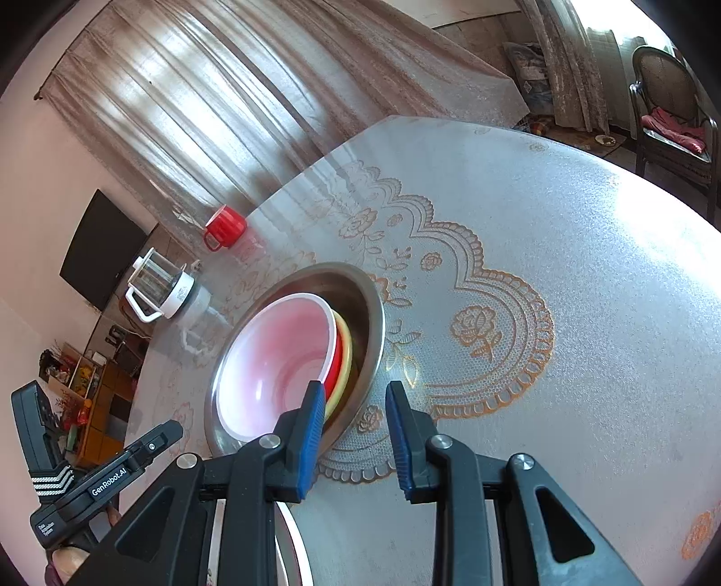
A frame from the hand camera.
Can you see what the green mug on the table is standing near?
The mug is red, not green.
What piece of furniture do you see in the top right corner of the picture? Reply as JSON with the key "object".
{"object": "chair"}
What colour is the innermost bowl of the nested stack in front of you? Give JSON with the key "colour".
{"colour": "pink"}
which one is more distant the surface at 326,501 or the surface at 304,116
The surface at 304,116.
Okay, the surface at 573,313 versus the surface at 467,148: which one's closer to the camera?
The surface at 573,313.
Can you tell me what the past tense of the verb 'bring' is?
The past tense of 'bring' is 'brought'.
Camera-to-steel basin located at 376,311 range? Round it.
16 centimeters.
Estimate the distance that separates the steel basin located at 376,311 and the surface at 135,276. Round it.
68 centimeters.
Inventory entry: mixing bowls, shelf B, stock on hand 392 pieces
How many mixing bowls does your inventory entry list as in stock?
392 pieces
